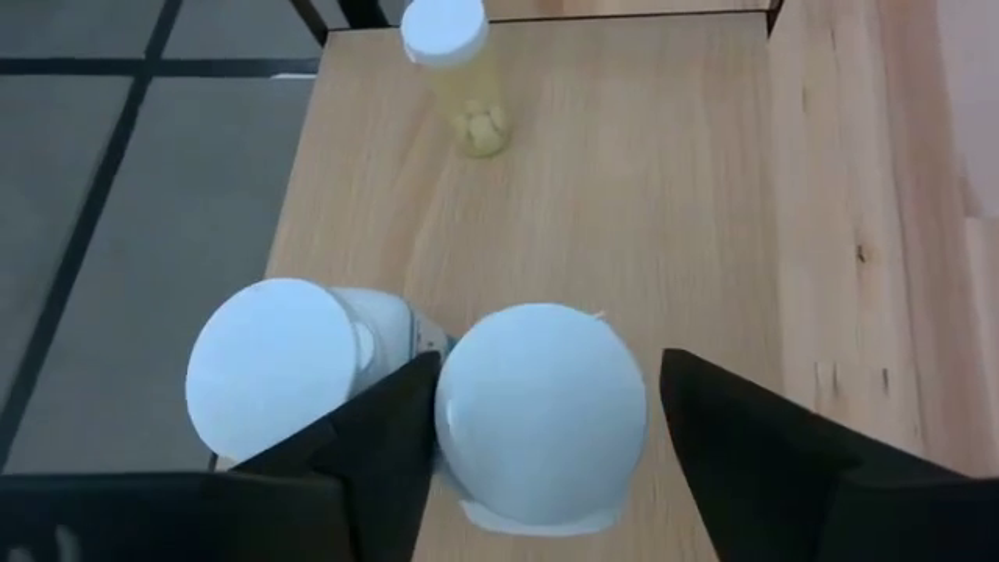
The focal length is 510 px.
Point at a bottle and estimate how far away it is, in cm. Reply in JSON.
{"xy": [445, 24], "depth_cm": 15.2}
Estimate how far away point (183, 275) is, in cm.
127.4
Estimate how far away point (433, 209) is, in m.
0.202
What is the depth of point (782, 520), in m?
0.067
